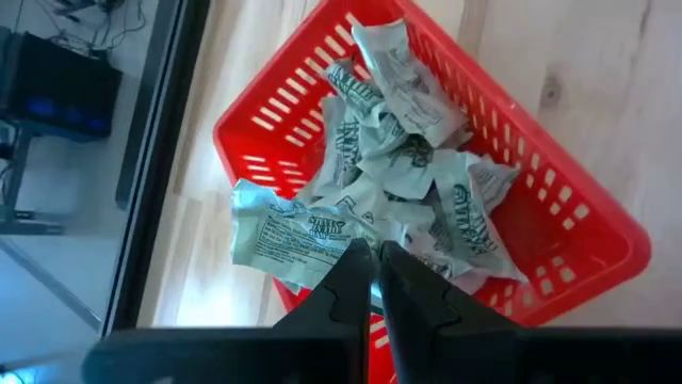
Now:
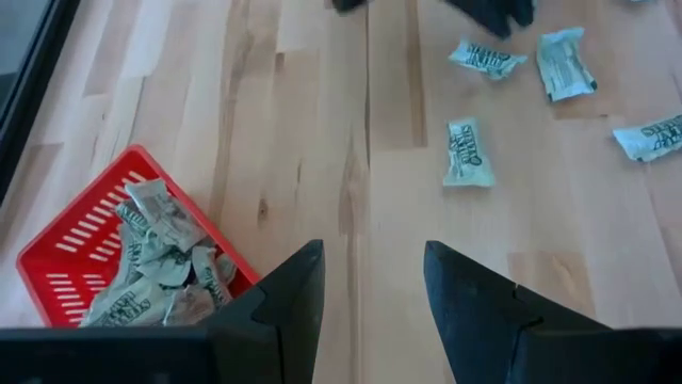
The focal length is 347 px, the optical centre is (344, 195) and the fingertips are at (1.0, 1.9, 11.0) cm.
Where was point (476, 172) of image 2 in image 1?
out of view
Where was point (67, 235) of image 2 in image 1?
[264, 106]
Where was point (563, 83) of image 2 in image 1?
out of view
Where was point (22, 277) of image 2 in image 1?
[219, 153]
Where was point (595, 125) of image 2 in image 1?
out of view
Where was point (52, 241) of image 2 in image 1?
[248, 113]
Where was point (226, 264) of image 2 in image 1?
[489, 177]
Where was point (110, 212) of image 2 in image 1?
[314, 78]
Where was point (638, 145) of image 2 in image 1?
out of view
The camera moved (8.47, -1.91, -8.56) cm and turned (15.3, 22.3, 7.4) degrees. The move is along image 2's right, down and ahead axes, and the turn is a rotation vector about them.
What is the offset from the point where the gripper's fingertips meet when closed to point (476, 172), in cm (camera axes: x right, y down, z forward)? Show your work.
Same point in image 1: out of view, so can't triangulate
Estimated depth ≈ 22.6 cm
Right of the camera = (x − centre x) × depth / focal length = (476 − 344) × 22.6 / 347 = 8.6 cm
Down from the camera = (y − centre y) × depth / focal length = (172 − 195) × 22.6 / 347 = -1.5 cm
Offset = (right, down, depth) − fingertips = (8.6, -1.5, 22.6) − (1.0, 1.9, 11.0) = (7.6, -3.4, 11.6) cm
Between the fingers? no
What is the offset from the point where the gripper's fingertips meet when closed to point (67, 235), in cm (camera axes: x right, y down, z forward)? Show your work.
Same point in image 1: (264, 106)
Lens distortion: small, but the shift is too small to rely on once the turn is undone
Estimated depth ≈ 24.2 cm
Right of the camera ≈ -19.6 cm
Down from the camera ≈ 2.8 cm
Offset = (right, down, depth) − fingertips = (-19.6, 2.8, 24.2) − (1.0, 1.9, 11.0) = (-20.6, 0.9, 13.2) cm
Between the fingers? no
